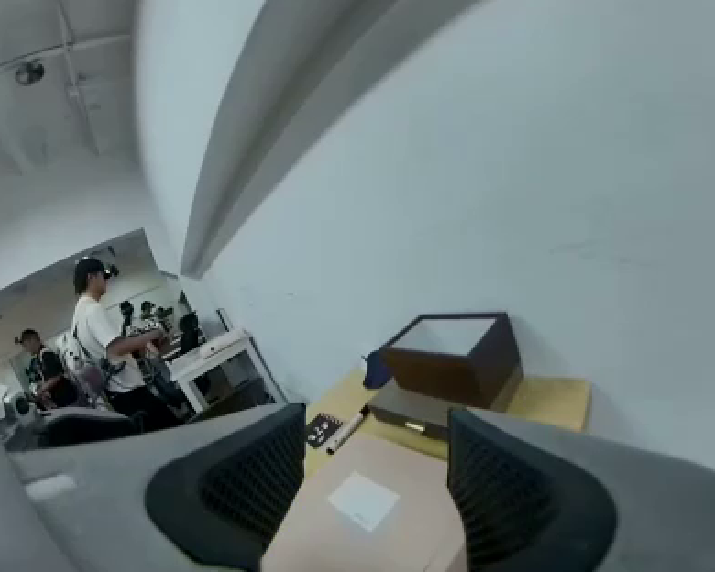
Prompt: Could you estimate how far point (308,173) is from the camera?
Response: 0.654 m.

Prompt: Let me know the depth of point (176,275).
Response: 2.761 m.

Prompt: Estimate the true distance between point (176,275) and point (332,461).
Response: 3.070 m.

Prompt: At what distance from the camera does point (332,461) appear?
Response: 0.393 m.

